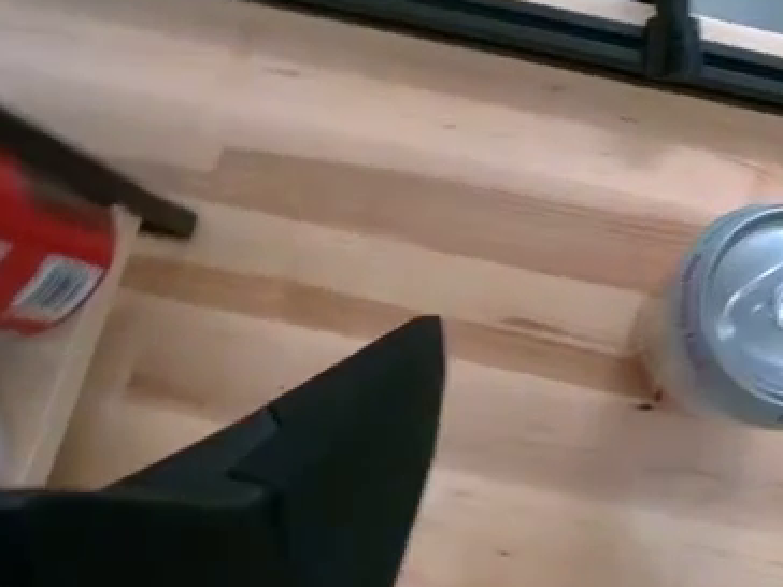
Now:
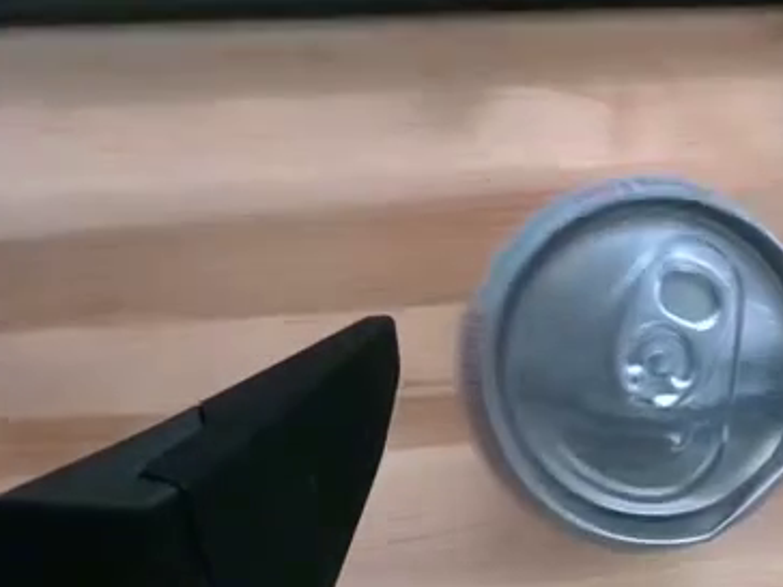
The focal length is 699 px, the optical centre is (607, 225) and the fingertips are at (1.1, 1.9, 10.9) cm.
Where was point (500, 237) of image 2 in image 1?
[654, 248]
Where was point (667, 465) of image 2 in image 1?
out of view
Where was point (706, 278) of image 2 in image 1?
out of view
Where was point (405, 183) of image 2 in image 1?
[598, 194]
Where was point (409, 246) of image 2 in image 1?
[591, 238]
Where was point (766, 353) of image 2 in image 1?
out of view
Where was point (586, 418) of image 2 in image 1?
[750, 326]
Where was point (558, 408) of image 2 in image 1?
[735, 317]
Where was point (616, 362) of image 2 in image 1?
[774, 299]
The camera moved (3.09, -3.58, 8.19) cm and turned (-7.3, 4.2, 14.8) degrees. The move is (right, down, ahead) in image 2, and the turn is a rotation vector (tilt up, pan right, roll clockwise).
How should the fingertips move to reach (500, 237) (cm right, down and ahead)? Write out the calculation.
Same point in image 1: (654, 248)
Lens distortion: small
Corrected for the turn = (654, 248) rotated by (7.3, -4.2, -14.8) degrees = (596, 154)
Disparity in x = 596 − 500 = 96 px
Pixels from centre = 596 − 607 = -11 px
Depth = (focal length × move right − pixels from centre × move ahead) ÷ disparity = (699 × 3.09 − (-11) × 8.19) ÷ 96 = (2159.91 − (-90.09)) ÷ 96 = 2250 ÷ 96 = 23.4 cm
Right of the camera = (x − centre x) × depth ÷ focal length = (500 − 607) × 23.4 ÷ 699 = -3.6 cm
Down from the camera = (y − centre y) × depth ÷ focal length = (237 − 225) × 23.4 ÷ 699 = 0.4 cm
From the fingertips = (right, down, depth) − fingertips = (-3.6, 0.4, 23.4) − (1.1, 1.9, 10.9) = (-4.7, -1.5, 12.5) cm
Would closing now pinch that exact spot? no
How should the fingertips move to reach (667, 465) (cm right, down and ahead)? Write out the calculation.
Same point in image 1: out of view, so can't triangulate
Depth by eye ≈ 10.8 cm
Right of the camera = (x − centre x) × depth ÷ focal length = (667 − 607) × 10.8 ÷ 699 = 0.9 cm
Down from the camera = (y − centre y) × depth ÷ focal length = (465 − 225) × 10.8 ÷ 699 = 3.7 cm
From the fingertips = (right, down, depth) − fingertips = (0.9, 3.7, 10.8) − (1.1, 1.9, 10.9) = (-0.2, 1.8, -0.1) cm
Would closing now pinch that exact spot? maybe
